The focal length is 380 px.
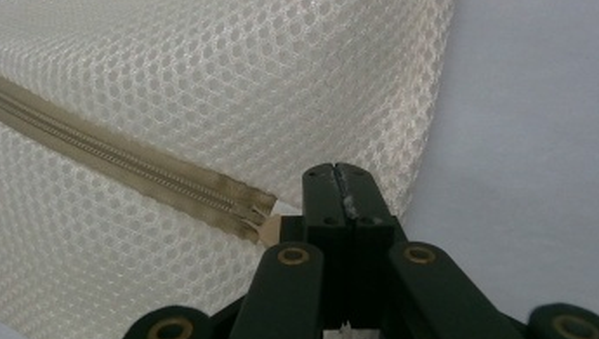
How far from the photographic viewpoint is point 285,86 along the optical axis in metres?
0.12

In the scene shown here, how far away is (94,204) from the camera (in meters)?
0.13

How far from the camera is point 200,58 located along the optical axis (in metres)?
0.12

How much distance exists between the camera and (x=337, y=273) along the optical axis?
77 mm

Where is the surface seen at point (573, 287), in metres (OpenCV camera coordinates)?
(0.072, 0.031, 0.095)

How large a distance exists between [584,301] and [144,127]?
0.464ft

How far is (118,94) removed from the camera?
13.5 centimetres

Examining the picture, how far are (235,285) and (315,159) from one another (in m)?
0.05

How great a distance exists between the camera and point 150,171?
0.422 feet

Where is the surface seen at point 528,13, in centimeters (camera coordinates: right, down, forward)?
(7.1, -4.8, 11.6)

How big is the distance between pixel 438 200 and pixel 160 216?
88 mm

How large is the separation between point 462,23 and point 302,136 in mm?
60

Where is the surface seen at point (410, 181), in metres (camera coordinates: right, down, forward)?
(0.030, 0.003, 0.100)

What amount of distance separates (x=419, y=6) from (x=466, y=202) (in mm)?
59

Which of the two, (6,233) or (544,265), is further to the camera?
(6,233)

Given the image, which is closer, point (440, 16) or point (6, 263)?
point (440, 16)

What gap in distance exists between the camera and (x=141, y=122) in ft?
0.43

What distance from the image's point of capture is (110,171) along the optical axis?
134mm

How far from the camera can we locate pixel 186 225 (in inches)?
4.80

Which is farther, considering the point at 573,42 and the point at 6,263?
the point at 6,263
